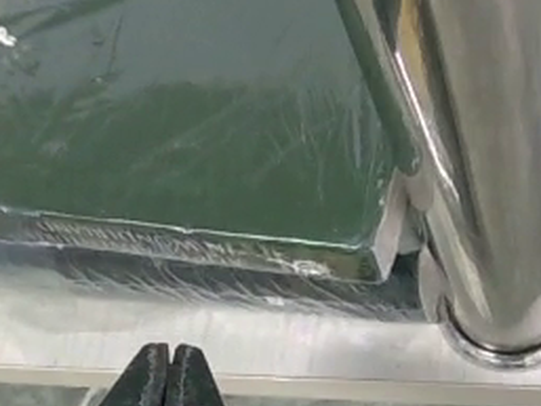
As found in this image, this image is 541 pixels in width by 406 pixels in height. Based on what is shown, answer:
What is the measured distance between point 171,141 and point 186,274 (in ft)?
0.136

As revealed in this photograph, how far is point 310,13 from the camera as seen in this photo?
0.528 feet

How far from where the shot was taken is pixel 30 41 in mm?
183

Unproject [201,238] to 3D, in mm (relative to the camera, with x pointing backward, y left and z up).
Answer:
(-144, 12, -6)

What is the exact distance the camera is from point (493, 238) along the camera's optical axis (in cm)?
14.0

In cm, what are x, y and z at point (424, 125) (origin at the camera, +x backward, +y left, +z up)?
(-11.6, -2.1, 1.0)

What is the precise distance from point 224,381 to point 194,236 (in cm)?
6.6

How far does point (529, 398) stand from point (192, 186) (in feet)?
0.288

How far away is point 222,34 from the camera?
0.543 feet

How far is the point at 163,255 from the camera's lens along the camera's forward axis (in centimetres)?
15.5

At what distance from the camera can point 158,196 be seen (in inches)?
5.92

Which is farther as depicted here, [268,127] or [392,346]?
[392,346]

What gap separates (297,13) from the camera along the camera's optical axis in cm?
16.2

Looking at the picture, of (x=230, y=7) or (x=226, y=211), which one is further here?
(x=230, y=7)

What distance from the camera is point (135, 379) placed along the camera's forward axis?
12.0 centimetres

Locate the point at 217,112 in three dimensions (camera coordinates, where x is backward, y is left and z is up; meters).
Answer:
(-0.155, 0.010, 0.017)

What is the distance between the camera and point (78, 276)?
0.204 meters

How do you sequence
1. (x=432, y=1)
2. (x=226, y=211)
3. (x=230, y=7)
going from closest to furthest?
(x=432, y=1), (x=226, y=211), (x=230, y=7)

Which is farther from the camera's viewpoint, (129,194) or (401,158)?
(129,194)

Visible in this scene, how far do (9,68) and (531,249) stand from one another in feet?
0.376

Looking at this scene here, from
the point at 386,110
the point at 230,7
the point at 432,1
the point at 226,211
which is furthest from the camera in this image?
the point at 230,7

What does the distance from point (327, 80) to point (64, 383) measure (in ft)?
0.406

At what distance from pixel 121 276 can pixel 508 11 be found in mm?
123
